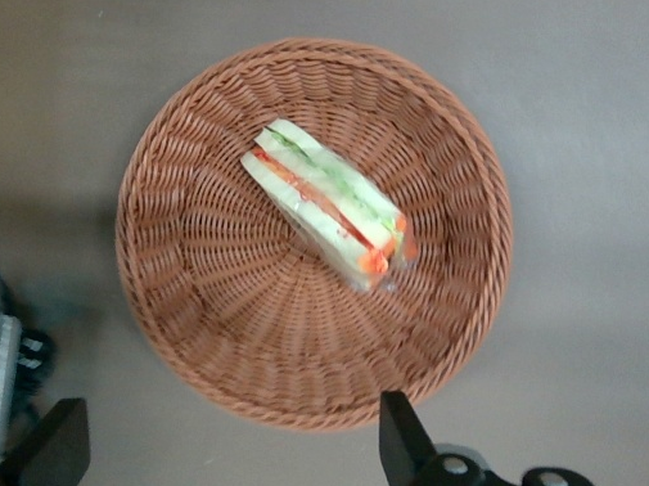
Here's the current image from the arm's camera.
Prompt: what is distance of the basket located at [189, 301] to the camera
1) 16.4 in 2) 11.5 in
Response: 1) 16.4 in

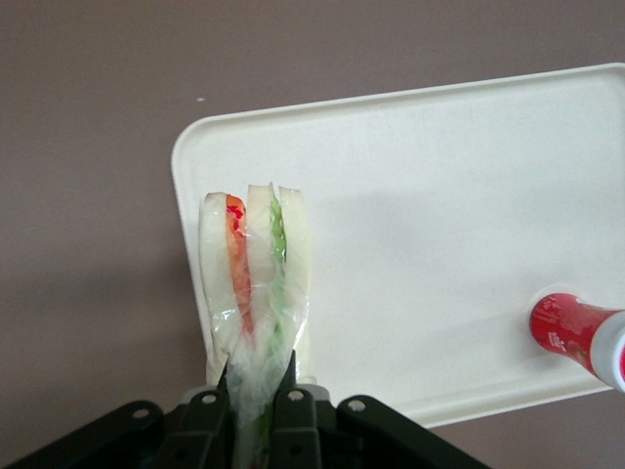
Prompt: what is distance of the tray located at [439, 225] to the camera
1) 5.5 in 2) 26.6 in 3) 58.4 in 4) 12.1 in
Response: 4) 12.1 in

